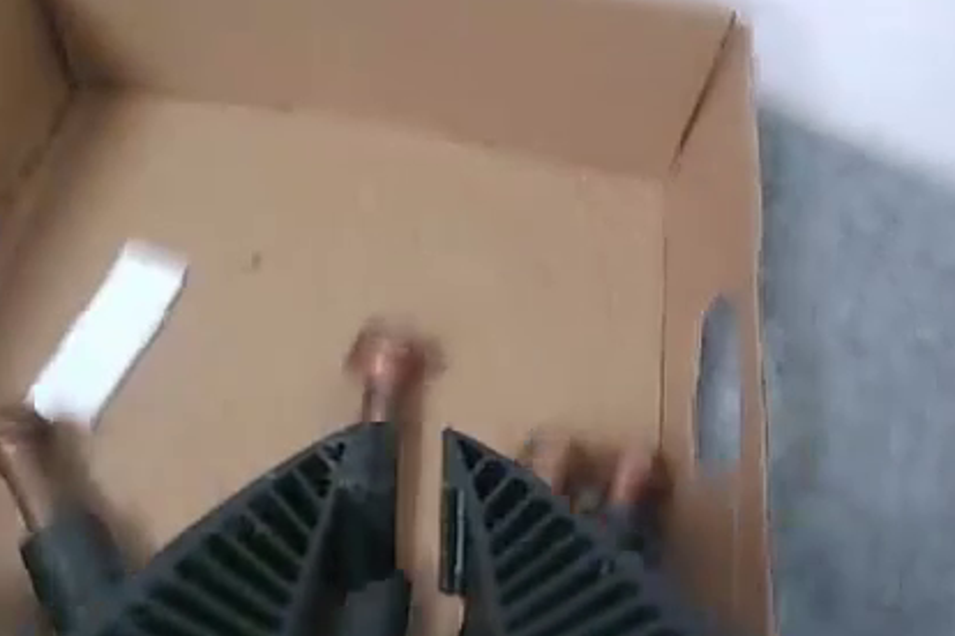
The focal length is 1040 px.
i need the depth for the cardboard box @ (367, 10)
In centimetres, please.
About 27.9 cm.
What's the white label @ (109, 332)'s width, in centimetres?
About 1.8 cm.
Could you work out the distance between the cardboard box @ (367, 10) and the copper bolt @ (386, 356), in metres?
About 0.094 m.
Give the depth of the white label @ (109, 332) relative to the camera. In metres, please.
About 0.266 m.
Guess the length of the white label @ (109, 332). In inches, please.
About 2.0 in.
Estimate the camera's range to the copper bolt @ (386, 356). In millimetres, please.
About 256 mm.
